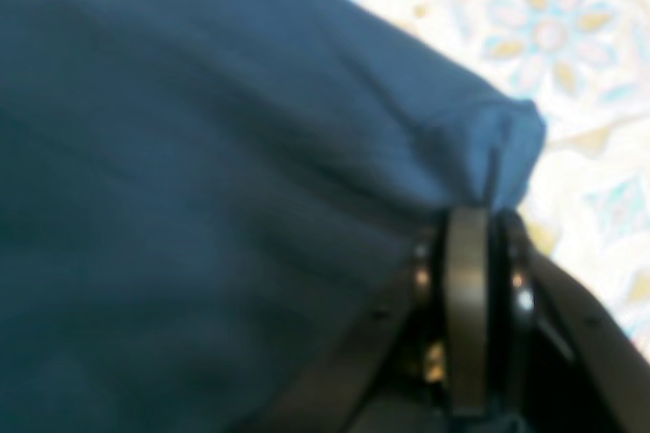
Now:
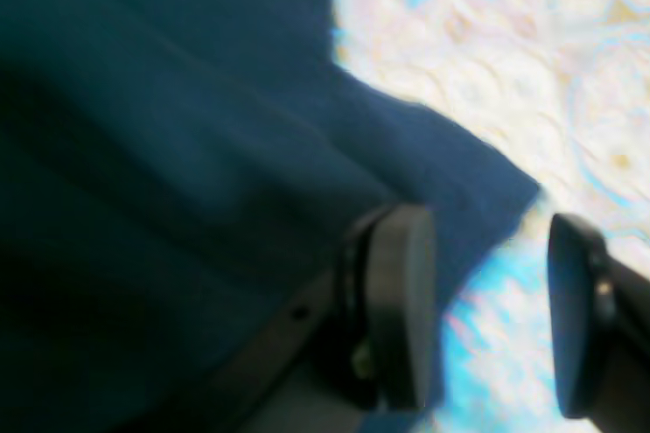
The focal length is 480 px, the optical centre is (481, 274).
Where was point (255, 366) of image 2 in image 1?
on the gripper
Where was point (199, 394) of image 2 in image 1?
on the gripper
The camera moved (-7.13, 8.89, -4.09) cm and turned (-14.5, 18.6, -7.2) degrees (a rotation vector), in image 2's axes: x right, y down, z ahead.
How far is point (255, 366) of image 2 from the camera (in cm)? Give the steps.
Match in image 1: it moves with the camera, so can't triangulate
Depth by eye ≈ 7.2 cm
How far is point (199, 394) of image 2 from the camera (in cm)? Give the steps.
Match in image 1: it moves with the camera, so can't triangulate
Depth by eye ≈ 6.6 cm
